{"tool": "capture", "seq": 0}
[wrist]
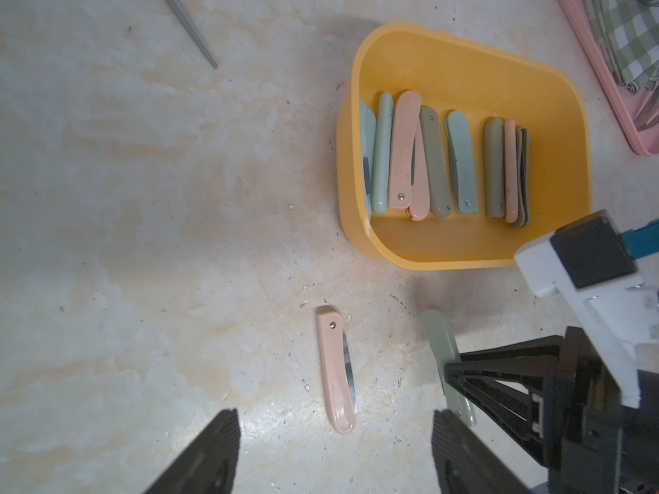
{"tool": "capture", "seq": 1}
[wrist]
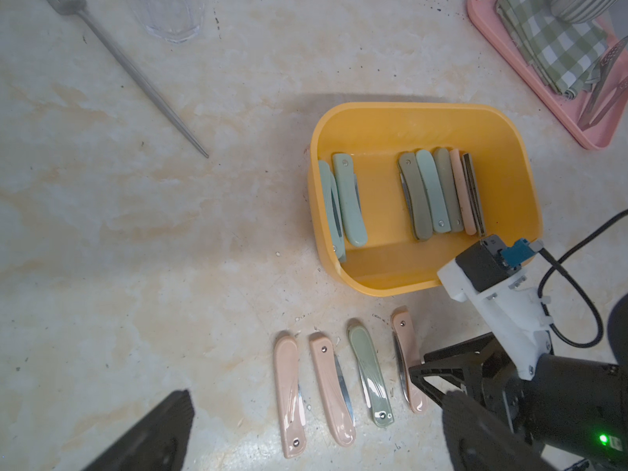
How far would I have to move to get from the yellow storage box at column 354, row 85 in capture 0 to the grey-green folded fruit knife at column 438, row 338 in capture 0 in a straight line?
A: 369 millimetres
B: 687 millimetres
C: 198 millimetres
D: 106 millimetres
C
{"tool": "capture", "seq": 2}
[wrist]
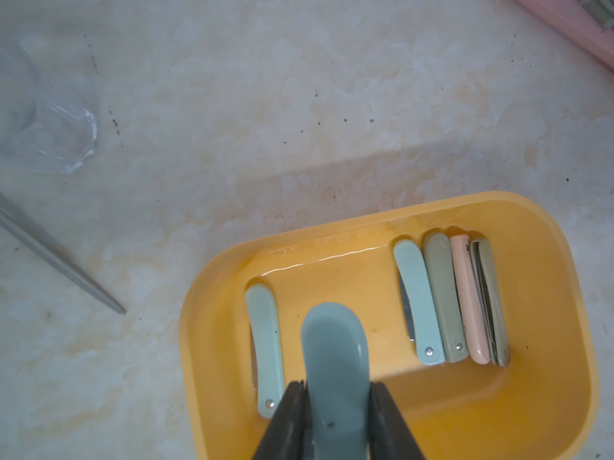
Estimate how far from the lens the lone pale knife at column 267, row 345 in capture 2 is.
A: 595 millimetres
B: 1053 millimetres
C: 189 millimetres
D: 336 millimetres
C
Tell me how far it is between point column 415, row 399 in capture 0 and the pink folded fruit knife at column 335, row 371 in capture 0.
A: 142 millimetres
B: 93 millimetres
B
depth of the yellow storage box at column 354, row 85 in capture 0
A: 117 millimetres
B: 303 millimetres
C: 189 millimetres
C
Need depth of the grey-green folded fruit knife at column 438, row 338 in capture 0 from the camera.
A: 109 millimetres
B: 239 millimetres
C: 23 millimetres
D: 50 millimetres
B
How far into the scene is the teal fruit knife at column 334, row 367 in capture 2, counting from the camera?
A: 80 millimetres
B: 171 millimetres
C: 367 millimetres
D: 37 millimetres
A
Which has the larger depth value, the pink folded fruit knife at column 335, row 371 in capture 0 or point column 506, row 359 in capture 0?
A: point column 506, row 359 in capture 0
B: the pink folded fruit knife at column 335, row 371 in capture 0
B
